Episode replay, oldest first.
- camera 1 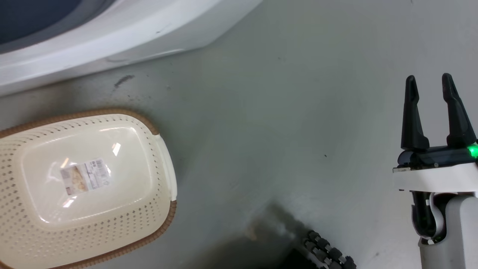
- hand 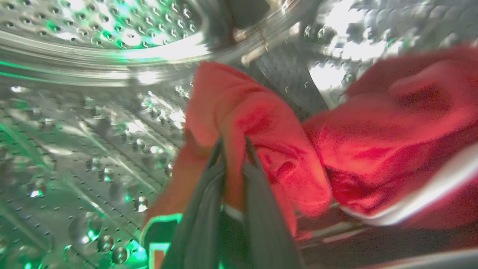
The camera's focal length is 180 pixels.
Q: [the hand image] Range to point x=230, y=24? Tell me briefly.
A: The distance from the camera to point x=230, y=24 is 26.5 centimeters.
